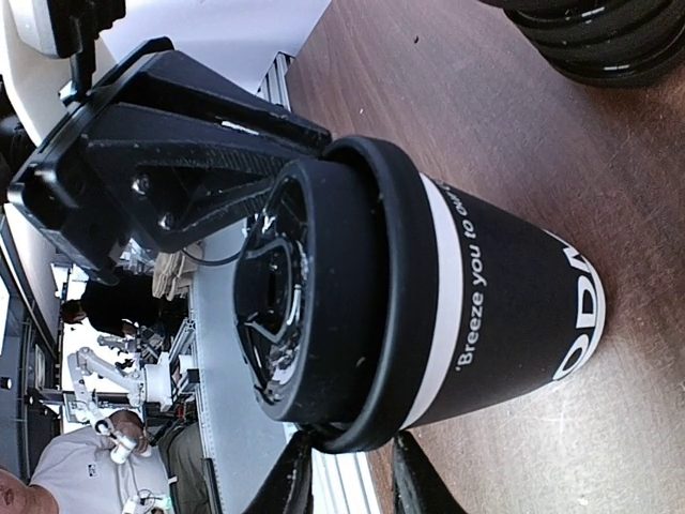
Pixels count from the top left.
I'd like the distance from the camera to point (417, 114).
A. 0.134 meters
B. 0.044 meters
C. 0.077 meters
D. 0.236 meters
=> D.
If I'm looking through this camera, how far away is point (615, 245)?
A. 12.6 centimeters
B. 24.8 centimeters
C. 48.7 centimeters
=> A.
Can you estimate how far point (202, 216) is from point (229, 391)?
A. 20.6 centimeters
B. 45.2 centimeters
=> B.
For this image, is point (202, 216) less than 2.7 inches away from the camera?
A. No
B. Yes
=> A.
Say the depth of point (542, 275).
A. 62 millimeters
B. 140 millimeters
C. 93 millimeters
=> C.
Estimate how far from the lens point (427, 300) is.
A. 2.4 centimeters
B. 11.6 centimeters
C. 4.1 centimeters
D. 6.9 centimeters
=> D.
